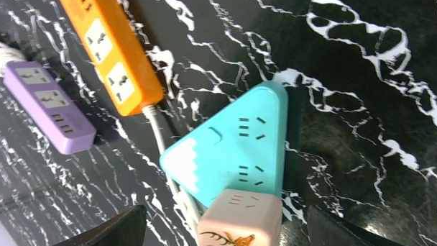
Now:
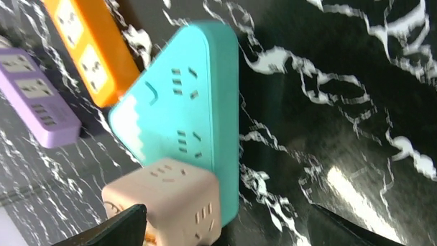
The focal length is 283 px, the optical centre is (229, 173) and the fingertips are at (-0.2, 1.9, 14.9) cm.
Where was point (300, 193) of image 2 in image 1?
[308, 188]
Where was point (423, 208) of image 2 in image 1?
[409, 195]
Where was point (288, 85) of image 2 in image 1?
[299, 99]
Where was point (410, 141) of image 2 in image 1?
[398, 142]
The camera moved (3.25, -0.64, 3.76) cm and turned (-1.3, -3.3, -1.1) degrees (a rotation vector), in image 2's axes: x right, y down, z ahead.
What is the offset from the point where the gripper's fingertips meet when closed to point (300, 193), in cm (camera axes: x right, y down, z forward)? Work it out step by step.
Match in image 1: (308, 188)
Lens distortion: small
Corrected for the turn = (308, 188) rotated by (1.3, 3.3, 1.1) degrees = (326, 183)
Shift in x = 326 − 300 = 26 px
Pixels from centre = 326 − 229 = 97 px
Depth = (focal length × move right − pixels from centre × move ahead) ÷ shift = (283 × 3.25 − 97 × 3.76) ÷ 26 = (919.75 − 364.72) ÷ 26 = 555.03 ÷ 26 = 21.3 cm
Right of the camera = (x − centre x) × depth ÷ focal length = (300 − 229) × 21.3 ÷ 283 = 5.3 cm
Down from the camera = (y − centre y) × depth ÷ focal length = (193 − 173) × 21.3 ÷ 283 = 1.5 cm
From the fingertips = (right, down, depth) − fingertips = (5.3, 1.5, 21.3) − (-0.2, 1.9, 14.9) = (5.5, -0.4, 6.4) cm
Between the fingers? no
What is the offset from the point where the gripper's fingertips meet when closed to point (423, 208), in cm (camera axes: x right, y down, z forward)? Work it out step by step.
Match in image 1: (409, 195)
Lens distortion: small
Corrected for the turn = (409, 195) rotated by (1.3, 3.3, 1.1) degrees = (432, 193)
Shift in y = 193 − 208 = -15 px
Pixels from centre = 193 − 173 = 20 px
Depth = (focal length × move down − pixels from centre × move ahead) ÷ shift = (283 × (-0.64) − 20 × 3.76) ÷ (-15) = (-181.12 − 75.2) ÷ (-15) = -256.32 ÷ (-15) = 17.1 cm
Right of the camera ≈ 11.9 cm
Down from the camera ≈ 2.2 cm
From the fingertips = (right, down, depth) − fingertips = (11.9, 2.2, 17.1) − (-0.2, 1.9, 14.9) = (12.1, 0.3, 2.2) cm
Between the fingers? no
